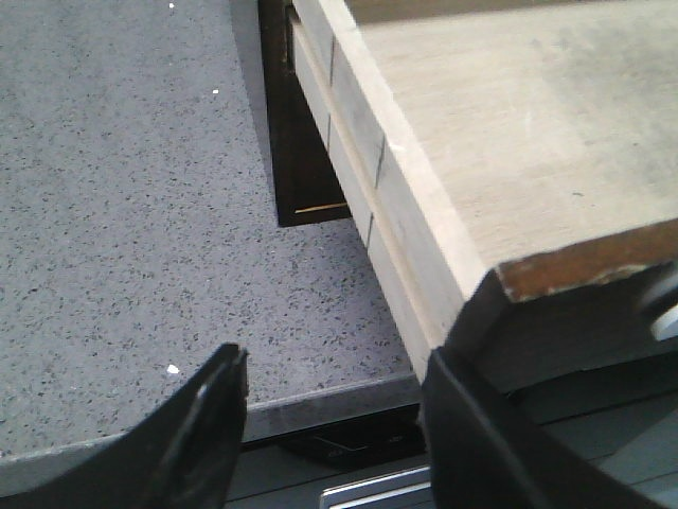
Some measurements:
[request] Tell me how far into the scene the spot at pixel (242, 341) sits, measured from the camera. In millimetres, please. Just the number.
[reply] 294
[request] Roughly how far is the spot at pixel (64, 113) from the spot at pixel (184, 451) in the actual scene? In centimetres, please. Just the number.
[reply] 41.1
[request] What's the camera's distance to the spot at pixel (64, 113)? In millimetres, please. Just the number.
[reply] 413
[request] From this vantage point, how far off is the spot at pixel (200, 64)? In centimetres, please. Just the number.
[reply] 46.5
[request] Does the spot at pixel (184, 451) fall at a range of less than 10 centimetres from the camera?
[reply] yes
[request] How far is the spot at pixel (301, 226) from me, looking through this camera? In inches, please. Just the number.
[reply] 13.7
